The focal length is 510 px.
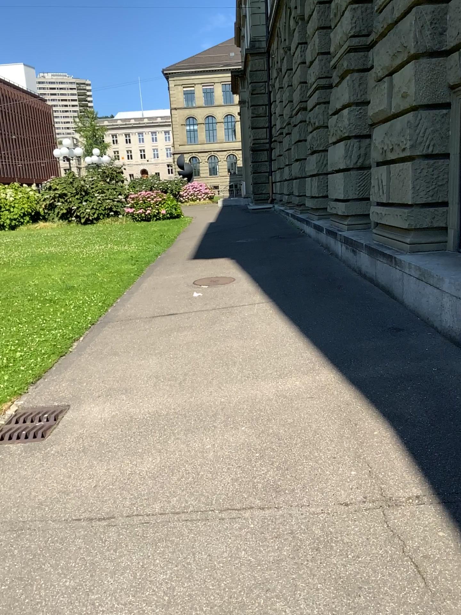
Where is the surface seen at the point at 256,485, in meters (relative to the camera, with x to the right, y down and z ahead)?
(0.14, 0.92, 2.56)

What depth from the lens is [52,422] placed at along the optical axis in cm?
350

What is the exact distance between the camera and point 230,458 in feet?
9.28

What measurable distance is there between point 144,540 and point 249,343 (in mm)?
2636

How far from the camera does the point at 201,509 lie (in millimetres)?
2402

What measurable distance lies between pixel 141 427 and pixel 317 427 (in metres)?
1.11

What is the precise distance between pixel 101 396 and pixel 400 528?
2.41m

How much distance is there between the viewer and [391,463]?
2.62 metres

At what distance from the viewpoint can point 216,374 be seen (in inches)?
161

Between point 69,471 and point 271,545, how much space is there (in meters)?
1.29

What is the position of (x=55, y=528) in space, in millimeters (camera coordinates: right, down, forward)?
(-803, 1049, 2354)

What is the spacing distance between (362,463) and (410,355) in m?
1.68

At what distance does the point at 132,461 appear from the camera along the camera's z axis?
2.89 metres

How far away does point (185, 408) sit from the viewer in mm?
3525

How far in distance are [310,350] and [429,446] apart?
182 centimetres

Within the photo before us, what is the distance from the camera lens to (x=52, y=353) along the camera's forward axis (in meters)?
4.81

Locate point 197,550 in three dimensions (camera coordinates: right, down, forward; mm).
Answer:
(-136, 1042, 2135)

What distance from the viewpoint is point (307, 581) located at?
1915mm
